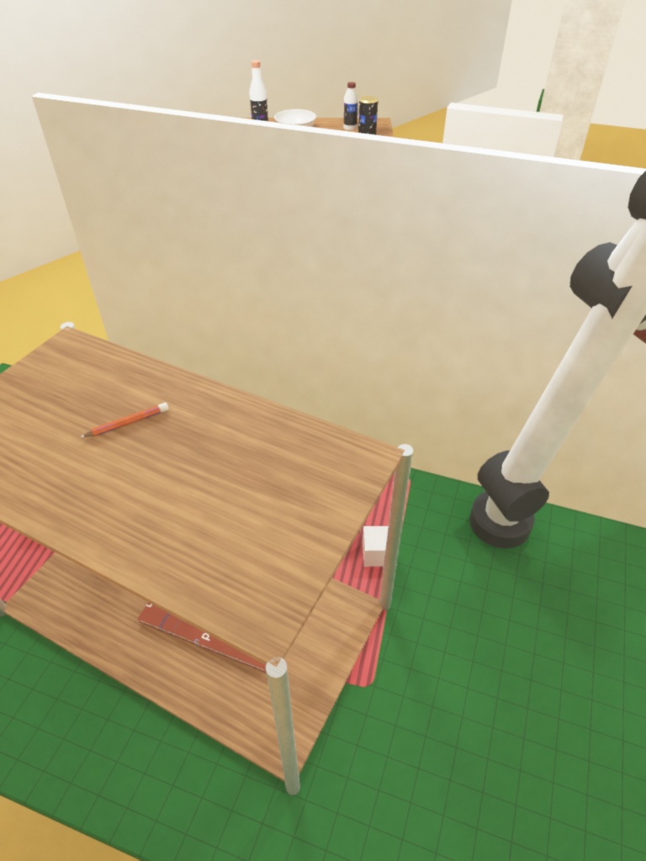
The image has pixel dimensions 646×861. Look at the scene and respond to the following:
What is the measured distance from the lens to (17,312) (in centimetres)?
276.3

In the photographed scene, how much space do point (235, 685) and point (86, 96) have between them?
9.494ft

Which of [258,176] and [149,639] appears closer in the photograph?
[149,639]

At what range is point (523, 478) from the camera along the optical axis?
843 mm

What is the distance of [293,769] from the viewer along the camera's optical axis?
63.4 cm

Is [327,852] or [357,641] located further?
[357,641]

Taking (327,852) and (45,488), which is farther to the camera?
(327,852)

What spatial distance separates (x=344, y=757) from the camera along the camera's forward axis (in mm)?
723

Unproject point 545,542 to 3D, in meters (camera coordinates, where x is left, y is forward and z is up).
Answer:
(-0.338, 0.933, -0.171)

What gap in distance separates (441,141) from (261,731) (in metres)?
4.213

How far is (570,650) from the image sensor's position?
2.669 ft

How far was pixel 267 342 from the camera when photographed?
4.584 feet

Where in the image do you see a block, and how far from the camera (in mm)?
(374, 546), 880 mm

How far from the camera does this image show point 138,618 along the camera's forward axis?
2.723 feet

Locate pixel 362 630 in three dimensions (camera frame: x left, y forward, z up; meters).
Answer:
(-0.053, 0.826, -0.269)

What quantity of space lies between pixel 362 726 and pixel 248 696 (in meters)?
0.145

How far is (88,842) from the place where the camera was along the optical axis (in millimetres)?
1342

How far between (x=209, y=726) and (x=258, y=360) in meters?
0.876
